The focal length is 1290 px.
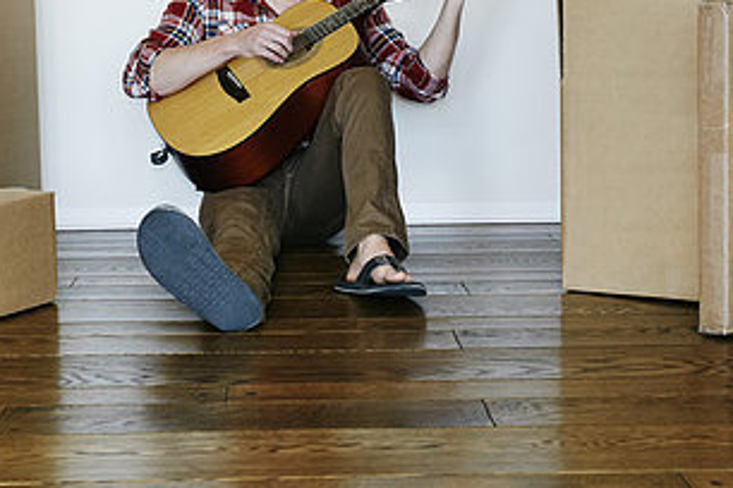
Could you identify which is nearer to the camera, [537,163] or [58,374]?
[58,374]

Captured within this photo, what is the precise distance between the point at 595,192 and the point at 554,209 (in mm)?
726

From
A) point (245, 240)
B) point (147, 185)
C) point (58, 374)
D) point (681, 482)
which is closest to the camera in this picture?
point (681, 482)

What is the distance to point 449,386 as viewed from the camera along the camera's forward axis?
5.06 feet

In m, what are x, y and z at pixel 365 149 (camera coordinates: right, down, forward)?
(0.00, -0.15, 2.08)

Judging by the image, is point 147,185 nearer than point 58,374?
No

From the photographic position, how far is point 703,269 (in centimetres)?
178

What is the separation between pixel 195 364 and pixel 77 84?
1.23 meters

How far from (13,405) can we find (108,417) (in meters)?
0.13

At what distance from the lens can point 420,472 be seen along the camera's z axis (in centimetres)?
125

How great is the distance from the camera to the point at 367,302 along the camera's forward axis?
2004mm

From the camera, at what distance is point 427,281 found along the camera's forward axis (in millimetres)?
2164

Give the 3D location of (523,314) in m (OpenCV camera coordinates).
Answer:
(0.23, 0.10, 1.93)

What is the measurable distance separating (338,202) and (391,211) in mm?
312

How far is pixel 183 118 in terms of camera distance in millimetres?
2221

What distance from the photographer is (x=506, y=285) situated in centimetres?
213

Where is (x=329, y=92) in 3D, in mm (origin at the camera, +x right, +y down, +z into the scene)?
(-64, -262, 2207)

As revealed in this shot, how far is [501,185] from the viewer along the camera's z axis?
2.76 metres

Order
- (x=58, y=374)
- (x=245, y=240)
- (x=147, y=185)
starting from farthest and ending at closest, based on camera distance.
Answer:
(x=147, y=185), (x=245, y=240), (x=58, y=374)

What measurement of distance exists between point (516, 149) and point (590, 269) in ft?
2.40

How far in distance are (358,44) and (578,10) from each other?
0.43m

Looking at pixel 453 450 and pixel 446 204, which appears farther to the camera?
pixel 446 204

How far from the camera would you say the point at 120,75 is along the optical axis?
2.70 meters
